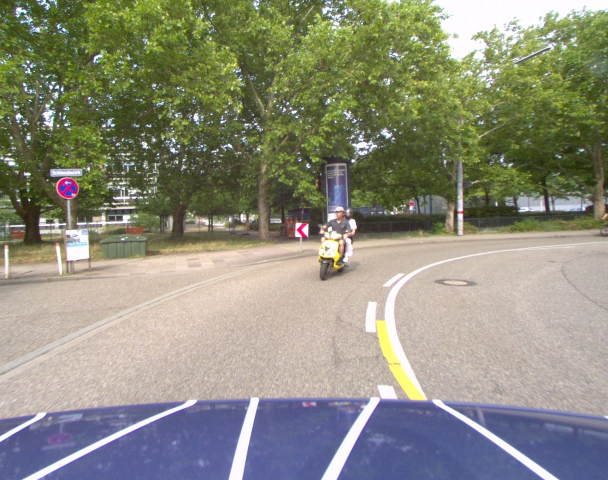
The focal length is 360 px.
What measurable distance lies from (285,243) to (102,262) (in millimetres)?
9664

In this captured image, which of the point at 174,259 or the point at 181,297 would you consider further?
the point at 174,259

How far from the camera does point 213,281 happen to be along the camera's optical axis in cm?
880

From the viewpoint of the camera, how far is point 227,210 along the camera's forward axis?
136ft

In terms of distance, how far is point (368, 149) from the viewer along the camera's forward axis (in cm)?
2479

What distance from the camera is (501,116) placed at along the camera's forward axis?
25.5 meters

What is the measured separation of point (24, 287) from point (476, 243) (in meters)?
18.9

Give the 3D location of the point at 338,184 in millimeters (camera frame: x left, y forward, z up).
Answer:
(-1558, 17942, 2804)

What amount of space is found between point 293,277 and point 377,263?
371cm

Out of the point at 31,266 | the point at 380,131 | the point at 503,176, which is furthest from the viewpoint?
the point at 503,176

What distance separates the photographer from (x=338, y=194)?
17981 mm

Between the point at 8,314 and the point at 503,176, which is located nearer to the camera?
the point at 8,314

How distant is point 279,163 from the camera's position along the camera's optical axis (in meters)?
16.1

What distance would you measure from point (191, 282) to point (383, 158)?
17293 mm

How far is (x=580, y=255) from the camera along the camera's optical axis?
13696 mm

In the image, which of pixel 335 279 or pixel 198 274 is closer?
pixel 335 279

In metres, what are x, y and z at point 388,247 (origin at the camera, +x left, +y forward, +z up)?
(-3.62, 16.62, -0.31)

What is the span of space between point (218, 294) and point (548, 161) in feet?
113

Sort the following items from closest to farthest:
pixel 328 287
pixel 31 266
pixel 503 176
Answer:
pixel 328 287 < pixel 31 266 < pixel 503 176

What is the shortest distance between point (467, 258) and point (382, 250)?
383cm

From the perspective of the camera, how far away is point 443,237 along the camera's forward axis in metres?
22.0

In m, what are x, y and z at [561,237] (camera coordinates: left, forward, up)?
(-13.73, 21.53, 0.23)

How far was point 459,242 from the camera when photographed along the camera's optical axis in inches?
755
